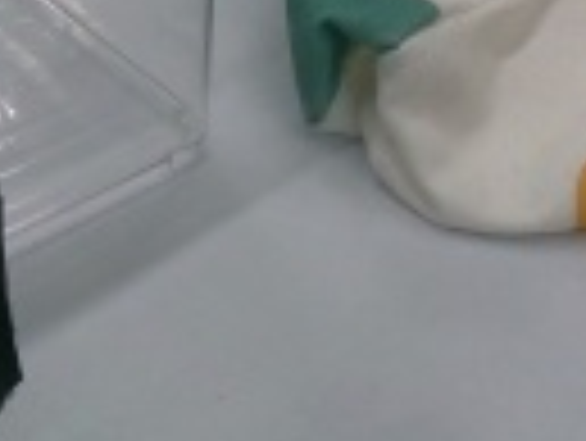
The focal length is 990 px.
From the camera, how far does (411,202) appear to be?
0.772ft

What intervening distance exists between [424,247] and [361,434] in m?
0.054

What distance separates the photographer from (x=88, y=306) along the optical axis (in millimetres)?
207

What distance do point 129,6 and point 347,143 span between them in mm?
73

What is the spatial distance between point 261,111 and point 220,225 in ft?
0.144

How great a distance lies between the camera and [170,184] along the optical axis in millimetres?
236

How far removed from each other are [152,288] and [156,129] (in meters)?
0.048

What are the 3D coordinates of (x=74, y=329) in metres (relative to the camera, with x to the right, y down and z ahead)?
(-0.044, 0.022, 0.202)

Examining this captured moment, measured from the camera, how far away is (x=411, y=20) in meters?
0.229

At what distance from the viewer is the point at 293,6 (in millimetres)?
232

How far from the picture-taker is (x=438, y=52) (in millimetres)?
232

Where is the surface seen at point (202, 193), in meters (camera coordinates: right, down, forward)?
(-0.021, -0.007, 0.234)

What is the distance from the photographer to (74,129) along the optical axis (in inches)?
9.61

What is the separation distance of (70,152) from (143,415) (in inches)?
2.99

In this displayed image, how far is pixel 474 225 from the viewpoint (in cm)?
23.2

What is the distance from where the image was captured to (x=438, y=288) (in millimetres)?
220

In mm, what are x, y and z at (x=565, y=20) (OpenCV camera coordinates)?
(74, -54, 263)
